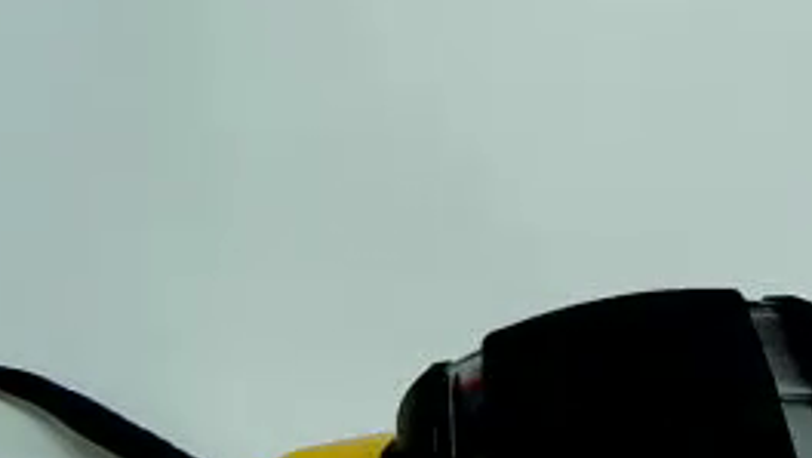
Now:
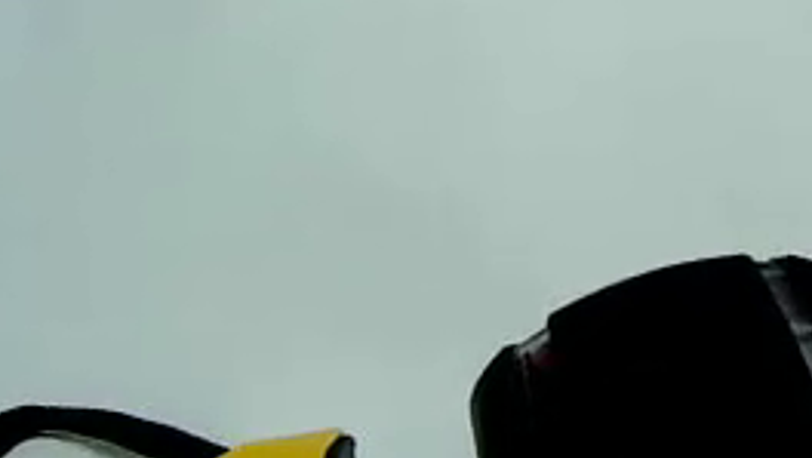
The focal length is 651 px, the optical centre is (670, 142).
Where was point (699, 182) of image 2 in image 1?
[710, 184]
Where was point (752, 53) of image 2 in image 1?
[781, 49]
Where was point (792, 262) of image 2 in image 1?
[789, 304]
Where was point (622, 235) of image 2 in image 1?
[619, 236]
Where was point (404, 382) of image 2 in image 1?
[357, 380]
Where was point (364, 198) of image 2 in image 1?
[342, 174]
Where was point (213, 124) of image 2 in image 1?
[197, 85]
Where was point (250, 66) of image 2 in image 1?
[244, 26]
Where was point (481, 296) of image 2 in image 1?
[453, 292]
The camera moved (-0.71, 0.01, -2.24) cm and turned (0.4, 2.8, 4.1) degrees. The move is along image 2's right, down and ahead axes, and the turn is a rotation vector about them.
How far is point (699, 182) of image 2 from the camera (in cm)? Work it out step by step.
In image 1: (710, 184)
Lens distortion: small
Without the rotation = (710, 184) rotated by (-0.4, -2.8, -4.1) degrees = (681, 187)
Disparity in x = 681 − 699 = -18 px
Pixels from centre = 681 − 670 = 11 px
Depth = (focal length × move right − pixels from centre × move ahead) / disparity = (651 × (-0.71) − 11 × (-2.24)) / (-18) = (-462.21 − (-24.64)) / (-18) = -437.57 / (-18) = 24.3 cm
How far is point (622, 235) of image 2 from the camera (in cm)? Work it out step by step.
In image 1: (619, 236)
Lens distortion: small
Without the rotation = (619, 236) rotated by (-0.4, -2.8, -4.1) degrees = (594, 246)
Disparity in x = 594 − 622 = -28 px
Pixels from centre = 594 − 670 = -76 px
Depth = (focal length × move right − pixels from centre × move ahead) / disparity = (651 × (-0.71) − (-76) × (-2.24)) / (-28) = (-462.21 − 170.24) / (-28) = -632.45 / (-28) = 22.6 cm
